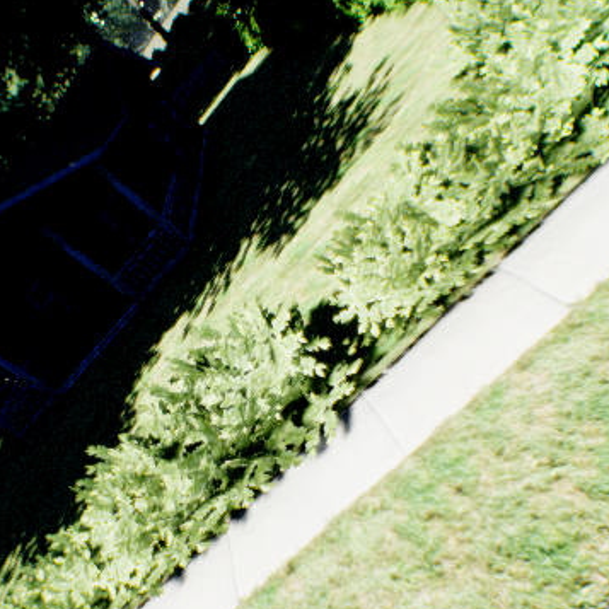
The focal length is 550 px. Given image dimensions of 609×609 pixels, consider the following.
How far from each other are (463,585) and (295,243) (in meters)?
7.53

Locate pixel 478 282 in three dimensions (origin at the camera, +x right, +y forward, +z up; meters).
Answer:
(1.67, 5.71, 0.15)

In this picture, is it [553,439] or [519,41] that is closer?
[553,439]

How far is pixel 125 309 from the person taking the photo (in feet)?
59.6

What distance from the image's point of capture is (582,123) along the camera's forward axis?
5.88m

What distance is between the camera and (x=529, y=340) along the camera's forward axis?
186 inches

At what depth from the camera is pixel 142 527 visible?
6.09m

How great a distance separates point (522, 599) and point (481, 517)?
66 cm

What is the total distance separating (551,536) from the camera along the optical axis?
346cm

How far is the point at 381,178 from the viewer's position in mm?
9376

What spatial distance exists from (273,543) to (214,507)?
1.05 meters

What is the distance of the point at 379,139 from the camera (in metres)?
10.5

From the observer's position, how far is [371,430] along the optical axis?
535 cm

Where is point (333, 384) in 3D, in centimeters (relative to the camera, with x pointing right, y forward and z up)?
(29, 597, -92)

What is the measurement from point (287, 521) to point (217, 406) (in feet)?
5.46

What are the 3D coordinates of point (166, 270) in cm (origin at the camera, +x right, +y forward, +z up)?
(-425, 1658, 92)

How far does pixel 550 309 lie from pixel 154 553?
5.05m

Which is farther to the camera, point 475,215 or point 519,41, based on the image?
point 519,41

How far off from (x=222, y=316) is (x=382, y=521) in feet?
23.0

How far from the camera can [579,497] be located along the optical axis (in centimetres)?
352

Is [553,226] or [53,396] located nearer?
[553,226]

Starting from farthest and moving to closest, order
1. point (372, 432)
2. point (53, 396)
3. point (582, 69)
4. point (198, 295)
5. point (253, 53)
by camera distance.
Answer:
1. point (253, 53)
2. point (53, 396)
3. point (198, 295)
4. point (582, 69)
5. point (372, 432)

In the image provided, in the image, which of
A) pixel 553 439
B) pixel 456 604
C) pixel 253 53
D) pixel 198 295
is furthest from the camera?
pixel 253 53
